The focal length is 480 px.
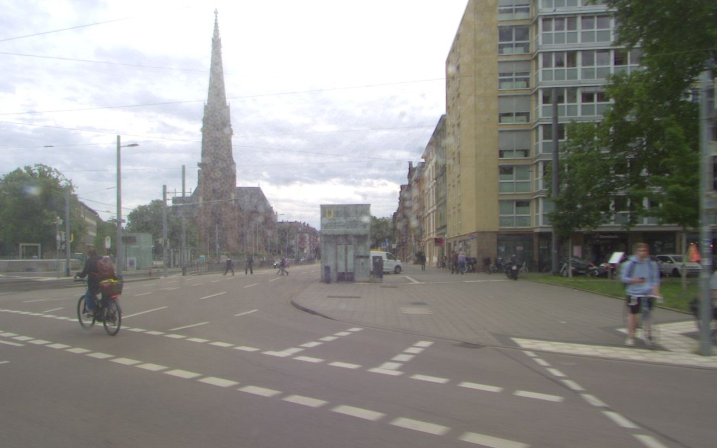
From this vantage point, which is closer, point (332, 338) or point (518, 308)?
point (332, 338)

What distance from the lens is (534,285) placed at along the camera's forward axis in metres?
22.2

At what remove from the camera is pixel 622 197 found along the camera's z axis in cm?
3132

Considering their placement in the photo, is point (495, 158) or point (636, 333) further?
point (495, 158)

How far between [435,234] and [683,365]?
59016 millimetres

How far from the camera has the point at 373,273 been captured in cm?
2710

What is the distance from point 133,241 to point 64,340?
148 ft

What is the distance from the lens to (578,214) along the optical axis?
84.0 ft

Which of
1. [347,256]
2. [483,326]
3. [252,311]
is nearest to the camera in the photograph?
[483,326]

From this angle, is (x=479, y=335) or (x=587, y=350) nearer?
(x=587, y=350)

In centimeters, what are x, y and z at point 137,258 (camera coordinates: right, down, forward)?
(-2564, 380, 5376)

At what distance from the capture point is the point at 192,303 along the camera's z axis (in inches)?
611

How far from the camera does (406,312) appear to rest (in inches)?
541

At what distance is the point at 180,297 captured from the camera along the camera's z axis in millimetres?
17884

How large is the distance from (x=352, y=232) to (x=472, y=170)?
18.0 metres

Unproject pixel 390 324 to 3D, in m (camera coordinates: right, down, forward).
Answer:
(0.77, 2.34, 11.53)

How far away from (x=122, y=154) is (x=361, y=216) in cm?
1637

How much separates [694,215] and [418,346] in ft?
44.4

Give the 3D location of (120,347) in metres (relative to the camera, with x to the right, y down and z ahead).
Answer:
(-4.08, 2.04, 7.83)

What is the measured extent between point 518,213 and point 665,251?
37.8 ft

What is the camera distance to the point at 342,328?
10716mm

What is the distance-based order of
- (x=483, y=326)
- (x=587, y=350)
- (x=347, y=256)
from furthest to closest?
(x=347, y=256)
(x=483, y=326)
(x=587, y=350)

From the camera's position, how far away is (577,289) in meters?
19.1
